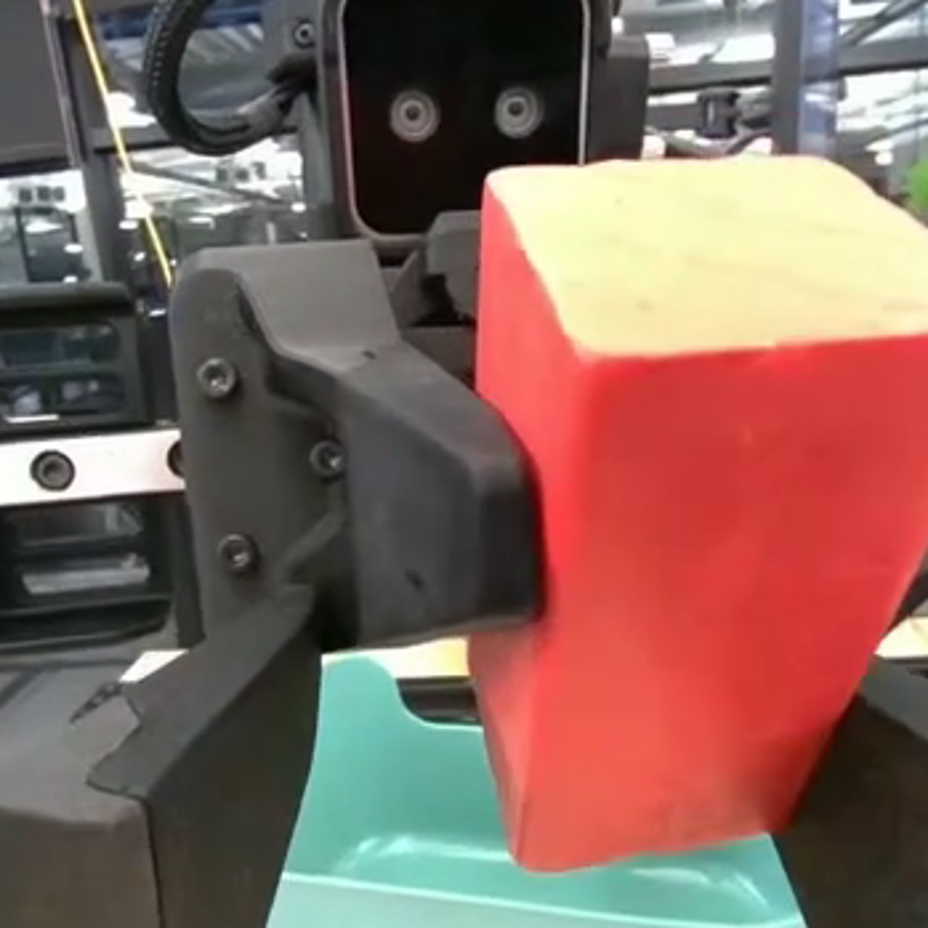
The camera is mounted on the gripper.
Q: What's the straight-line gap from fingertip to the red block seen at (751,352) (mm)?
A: 65 mm
